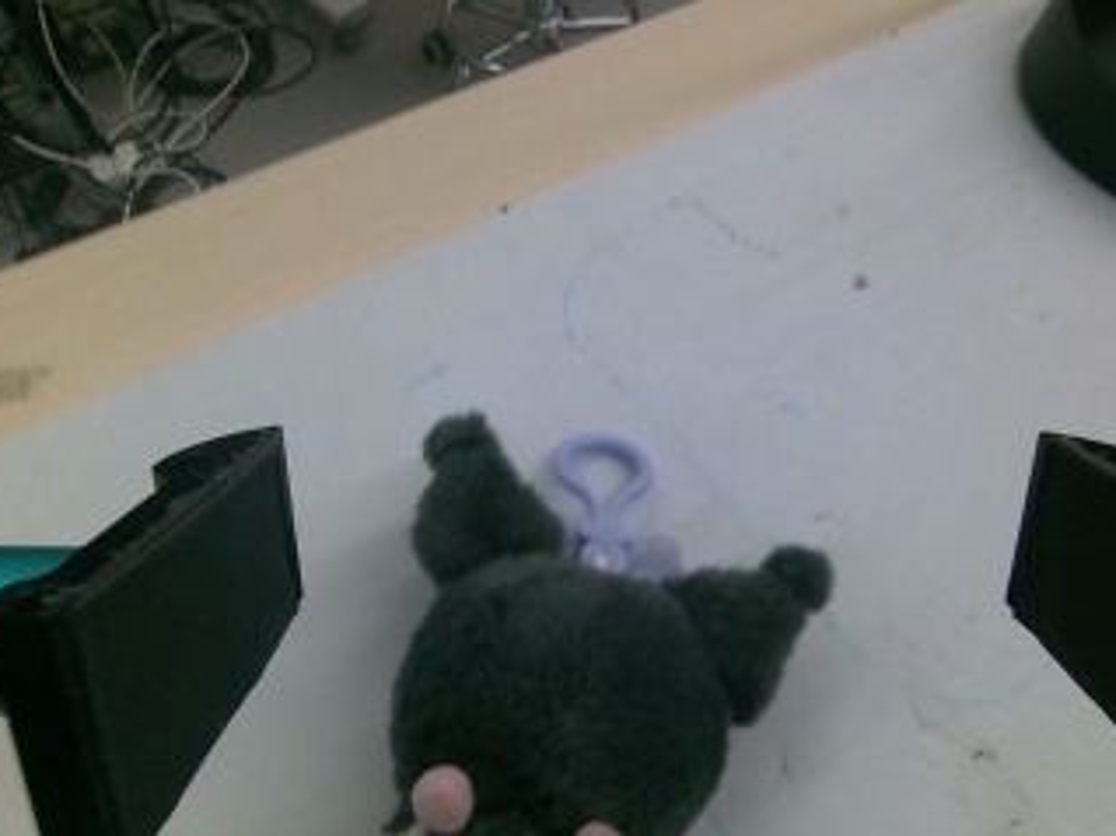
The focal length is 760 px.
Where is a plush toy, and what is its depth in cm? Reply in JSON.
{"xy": [585, 673], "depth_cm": 13.2}
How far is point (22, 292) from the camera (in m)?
0.256
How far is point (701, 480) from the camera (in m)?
0.210
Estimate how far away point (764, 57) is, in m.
0.343
